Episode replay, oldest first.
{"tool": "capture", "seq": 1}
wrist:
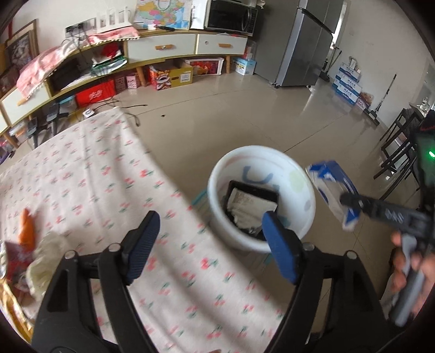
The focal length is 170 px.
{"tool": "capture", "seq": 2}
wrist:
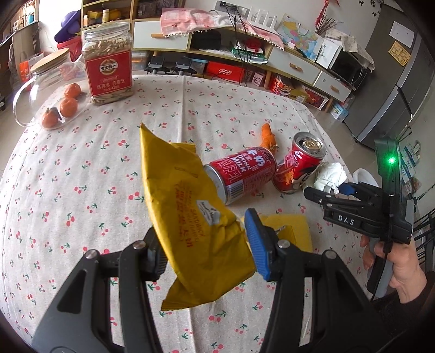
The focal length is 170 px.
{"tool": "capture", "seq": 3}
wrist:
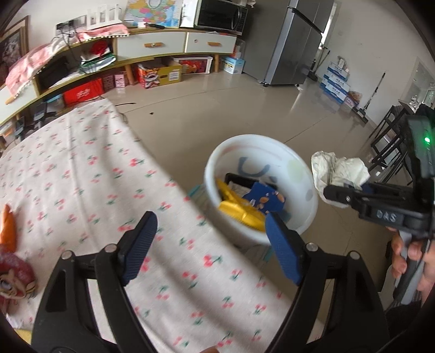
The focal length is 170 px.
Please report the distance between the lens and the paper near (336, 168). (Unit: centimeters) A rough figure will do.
16 centimetres.
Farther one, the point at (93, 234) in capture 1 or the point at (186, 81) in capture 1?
The point at (186, 81) in capture 1.
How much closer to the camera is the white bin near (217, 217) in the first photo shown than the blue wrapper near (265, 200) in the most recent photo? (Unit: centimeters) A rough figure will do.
6 centimetres.
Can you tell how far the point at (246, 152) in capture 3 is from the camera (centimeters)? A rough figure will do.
31 centimetres.
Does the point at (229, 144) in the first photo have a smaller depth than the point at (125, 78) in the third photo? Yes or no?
Yes.
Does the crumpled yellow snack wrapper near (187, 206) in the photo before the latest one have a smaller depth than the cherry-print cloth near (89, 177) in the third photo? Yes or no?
Yes.
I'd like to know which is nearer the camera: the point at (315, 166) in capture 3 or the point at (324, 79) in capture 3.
The point at (315, 166) in capture 3.
